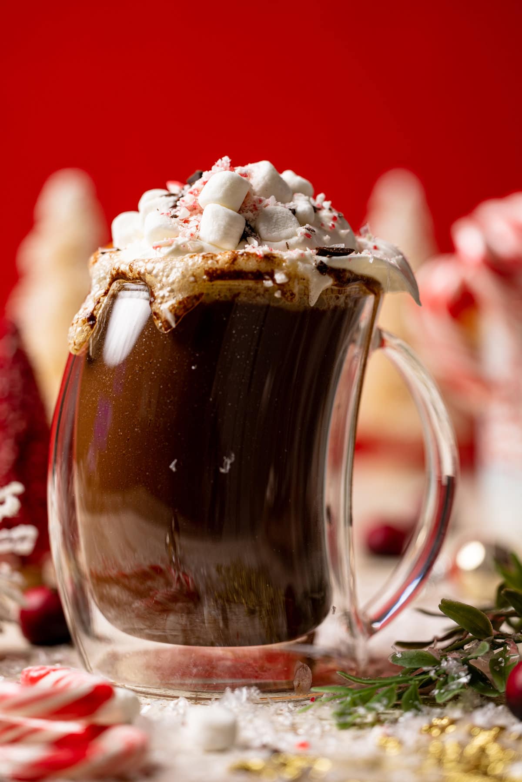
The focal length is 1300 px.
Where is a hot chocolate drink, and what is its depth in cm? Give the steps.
Pixel: (218, 404)
Endpoints: (183, 643), (261, 162)
Size in pixels = sqrt((261 - 183)^2 + (643 - 162)^2) = 487 px
Actual size: about 12.0 cm
Depth = focal length * actual size / size in pixels = 1300 * 12.0 / 487 = 32.0 cm
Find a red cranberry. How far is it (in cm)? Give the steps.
Pixel: (43, 617)
Endpoints: (35, 586), (51, 645)
Size in pixels = sqrt((51 - 35)^2 + (645 - 586)^2) = 61 px
Actual size: about 1.8 cm
Depth = focal length * actual size / size in pixels = 1300 * 1.8 / 61 = 38.4 cm
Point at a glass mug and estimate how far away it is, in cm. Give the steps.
Pixel: (227, 491)
Endpoints: (177, 694), (271, 294)
Size in pixels = sqrt((271 - 177)^2 + (694 - 294)^2) = 411 px
Actual size: about 10.3 cm
Depth = focal length * actual size / size in pixels = 1300 * 10.3 / 411 = 32.6 cm
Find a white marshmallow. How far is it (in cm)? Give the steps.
Pixel: (225, 190)
Endpoints: (199, 197), (249, 184)
Size in pixels = sqrt((249 - 199)^2 + (197 - 184)^2) = 52 px
Actual size: about 1.3 cm
Depth = focal length * actual size / size in pixels = 1300 * 1.3 / 52 = 32.5 cm
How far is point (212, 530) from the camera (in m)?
0.318
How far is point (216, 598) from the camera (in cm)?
31.8
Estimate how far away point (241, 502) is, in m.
0.319
